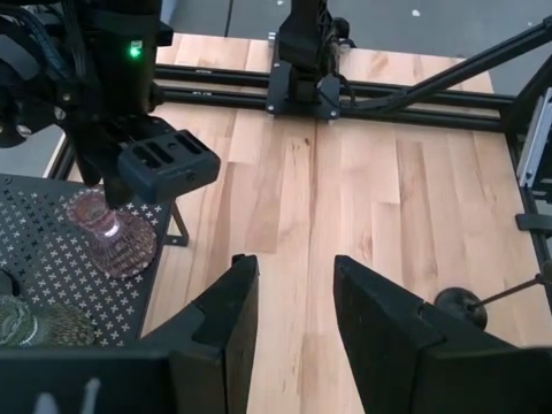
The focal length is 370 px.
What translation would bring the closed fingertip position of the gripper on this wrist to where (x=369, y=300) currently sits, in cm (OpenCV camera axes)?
(1.3, -0.1, -3.2)

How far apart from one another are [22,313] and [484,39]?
2422 mm

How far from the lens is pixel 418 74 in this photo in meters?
0.72

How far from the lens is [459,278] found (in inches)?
20.92

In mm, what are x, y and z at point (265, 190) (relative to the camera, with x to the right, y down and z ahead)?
(-18, -26, 586)

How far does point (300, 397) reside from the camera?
0.45m

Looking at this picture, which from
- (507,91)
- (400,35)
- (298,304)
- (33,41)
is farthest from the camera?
(400,35)

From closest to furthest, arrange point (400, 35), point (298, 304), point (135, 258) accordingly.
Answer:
1. point (135, 258)
2. point (298, 304)
3. point (400, 35)

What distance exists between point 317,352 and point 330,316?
0.05 meters

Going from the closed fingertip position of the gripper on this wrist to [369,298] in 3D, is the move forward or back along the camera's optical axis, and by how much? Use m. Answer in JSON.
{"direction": "back", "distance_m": 0.032}

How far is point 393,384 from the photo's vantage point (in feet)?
0.23

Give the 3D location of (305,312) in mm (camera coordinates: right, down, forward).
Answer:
(39, 140, 497)

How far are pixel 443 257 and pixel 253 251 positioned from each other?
27.6 cm

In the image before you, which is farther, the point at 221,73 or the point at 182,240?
the point at 221,73

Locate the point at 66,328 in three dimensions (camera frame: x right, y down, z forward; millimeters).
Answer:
(-185, 107, 319)

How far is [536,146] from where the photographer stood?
0.60m

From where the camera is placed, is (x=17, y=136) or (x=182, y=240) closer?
(x=17, y=136)

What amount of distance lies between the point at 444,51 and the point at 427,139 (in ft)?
5.35

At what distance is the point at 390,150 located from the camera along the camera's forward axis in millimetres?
636

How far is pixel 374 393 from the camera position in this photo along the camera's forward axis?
0.08 meters

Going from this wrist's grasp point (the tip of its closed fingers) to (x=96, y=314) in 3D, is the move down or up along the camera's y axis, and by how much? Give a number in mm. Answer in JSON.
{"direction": "down", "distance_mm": 84}

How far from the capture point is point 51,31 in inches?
7.71

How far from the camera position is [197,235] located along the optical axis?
1.781ft

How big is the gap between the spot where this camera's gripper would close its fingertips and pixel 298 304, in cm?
40.8

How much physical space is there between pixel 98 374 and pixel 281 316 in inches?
18.76

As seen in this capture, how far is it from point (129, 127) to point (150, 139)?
24 millimetres

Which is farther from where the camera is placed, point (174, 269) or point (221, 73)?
point (221, 73)
